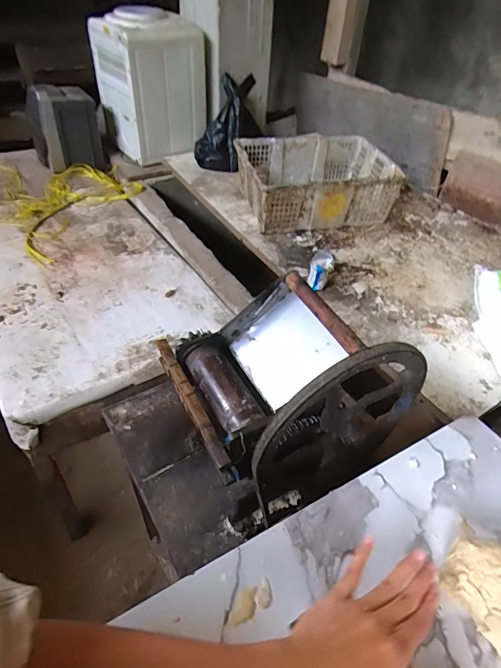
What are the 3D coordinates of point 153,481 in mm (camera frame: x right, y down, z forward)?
(-165, 251, 699)

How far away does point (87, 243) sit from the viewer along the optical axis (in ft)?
4.052

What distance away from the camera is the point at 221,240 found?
176.2 centimetres

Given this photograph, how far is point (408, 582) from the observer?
349 mm

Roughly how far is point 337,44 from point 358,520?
1.876 meters

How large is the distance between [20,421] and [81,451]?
1.880 ft

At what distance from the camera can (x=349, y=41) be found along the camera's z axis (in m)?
1.658

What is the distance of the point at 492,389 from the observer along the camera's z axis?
0.858 metres

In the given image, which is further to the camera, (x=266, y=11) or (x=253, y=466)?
(x=266, y=11)

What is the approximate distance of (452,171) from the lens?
4.793 feet

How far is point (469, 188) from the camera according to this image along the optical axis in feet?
4.666

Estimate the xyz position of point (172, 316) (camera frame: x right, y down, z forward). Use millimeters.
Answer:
(-193, -44, 1020)

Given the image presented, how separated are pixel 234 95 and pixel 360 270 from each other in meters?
0.812

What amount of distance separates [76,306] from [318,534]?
2.740 feet

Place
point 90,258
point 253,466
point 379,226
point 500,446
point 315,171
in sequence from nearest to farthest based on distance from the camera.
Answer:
1. point 253,466
2. point 500,446
3. point 90,258
4. point 379,226
5. point 315,171

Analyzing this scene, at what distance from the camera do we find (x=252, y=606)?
1.221ft

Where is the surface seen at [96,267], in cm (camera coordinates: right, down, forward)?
(-42.7, -18.5, 114.7)

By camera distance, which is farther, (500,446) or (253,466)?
(500,446)

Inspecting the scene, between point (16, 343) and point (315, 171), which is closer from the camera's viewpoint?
point (16, 343)

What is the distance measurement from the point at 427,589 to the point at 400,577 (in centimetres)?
2.5

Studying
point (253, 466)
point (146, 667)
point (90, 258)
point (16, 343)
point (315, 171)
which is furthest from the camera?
point (315, 171)

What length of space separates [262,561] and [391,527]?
0.142m

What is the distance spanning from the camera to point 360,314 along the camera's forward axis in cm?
102.2
